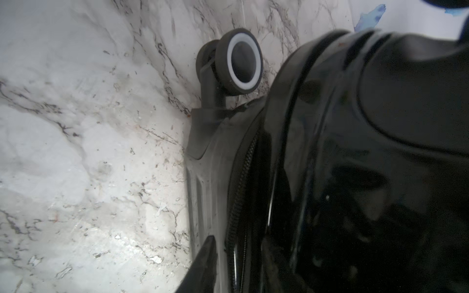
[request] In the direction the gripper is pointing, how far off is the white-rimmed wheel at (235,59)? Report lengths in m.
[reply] 0.10 m ahead.
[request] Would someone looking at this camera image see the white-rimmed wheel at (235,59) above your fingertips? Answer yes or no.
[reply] Yes.
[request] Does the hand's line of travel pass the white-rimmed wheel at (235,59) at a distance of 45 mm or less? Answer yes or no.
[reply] no
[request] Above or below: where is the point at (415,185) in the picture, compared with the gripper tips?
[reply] The point at (415,185) appears above the gripper tips in the picture.
